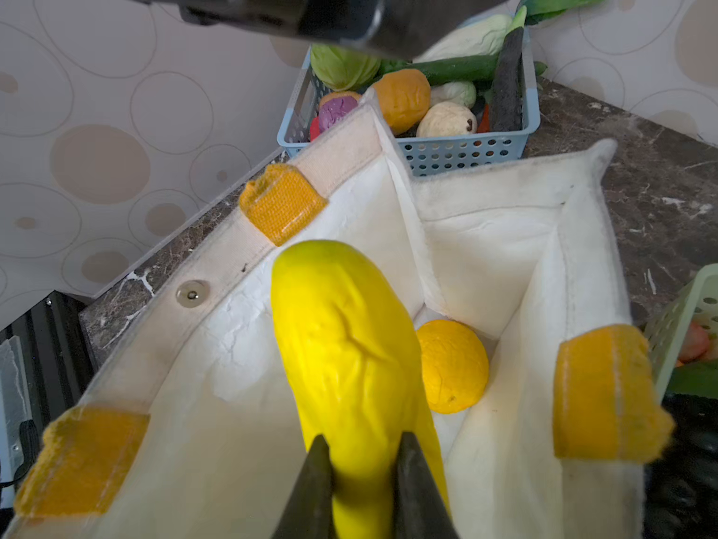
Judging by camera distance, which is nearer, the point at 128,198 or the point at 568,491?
the point at 568,491

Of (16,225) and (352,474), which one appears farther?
(16,225)

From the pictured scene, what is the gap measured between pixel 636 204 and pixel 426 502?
0.420 m

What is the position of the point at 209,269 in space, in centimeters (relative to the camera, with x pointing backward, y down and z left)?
(-18.1, 0.0, 8.4)

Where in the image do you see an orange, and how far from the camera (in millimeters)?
(452,365), 246 millimeters

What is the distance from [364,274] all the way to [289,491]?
252 millimetres

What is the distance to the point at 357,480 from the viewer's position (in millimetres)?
76

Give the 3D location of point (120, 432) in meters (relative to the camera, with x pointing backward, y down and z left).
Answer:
(-0.154, 0.073, 0.114)

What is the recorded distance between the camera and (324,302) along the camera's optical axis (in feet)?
0.281

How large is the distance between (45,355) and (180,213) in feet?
0.811

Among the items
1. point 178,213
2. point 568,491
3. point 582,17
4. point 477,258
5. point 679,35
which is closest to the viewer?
point 568,491

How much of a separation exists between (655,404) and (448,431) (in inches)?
8.36

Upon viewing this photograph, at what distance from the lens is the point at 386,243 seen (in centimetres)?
23.7

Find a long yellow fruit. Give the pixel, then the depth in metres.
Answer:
(345, 342), 0.081 metres

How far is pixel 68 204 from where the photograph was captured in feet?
1.388

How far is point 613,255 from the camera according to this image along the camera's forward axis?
10.7 centimetres

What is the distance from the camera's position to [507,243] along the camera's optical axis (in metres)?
0.165

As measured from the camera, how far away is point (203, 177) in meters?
0.522

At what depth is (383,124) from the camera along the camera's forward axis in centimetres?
16.8
